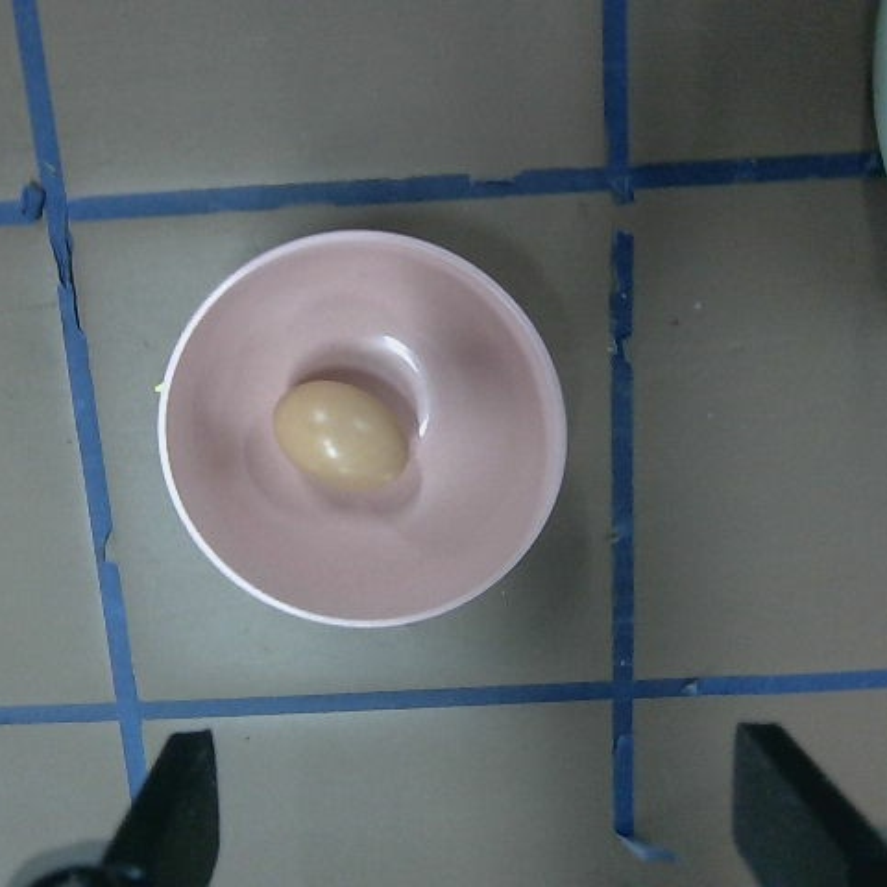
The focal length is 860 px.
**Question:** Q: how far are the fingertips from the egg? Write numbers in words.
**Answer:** One hundred ninety-eight millimetres.

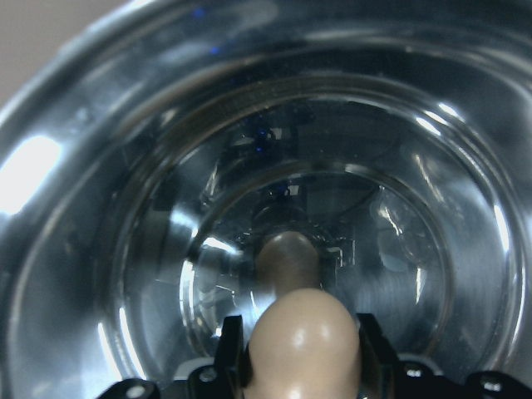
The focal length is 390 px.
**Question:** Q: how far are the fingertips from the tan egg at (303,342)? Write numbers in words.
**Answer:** Twenty-seven millimetres.

